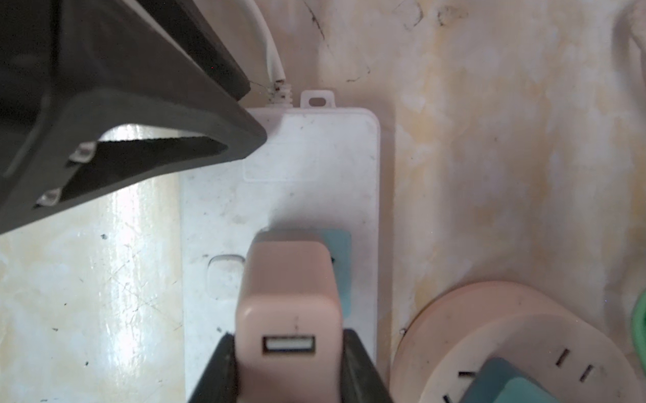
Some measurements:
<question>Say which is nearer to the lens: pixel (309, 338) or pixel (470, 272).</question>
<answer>pixel (309, 338)</answer>
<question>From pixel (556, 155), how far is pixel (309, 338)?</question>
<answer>about 157 millimeters</answer>
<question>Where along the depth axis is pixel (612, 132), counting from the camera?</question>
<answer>about 179 millimeters</answer>
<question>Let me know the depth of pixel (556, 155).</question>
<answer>about 178 millimeters</answer>
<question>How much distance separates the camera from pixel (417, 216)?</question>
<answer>about 174 millimeters</answer>
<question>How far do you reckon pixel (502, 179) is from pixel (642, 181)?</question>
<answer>about 71 millimeters</answer>
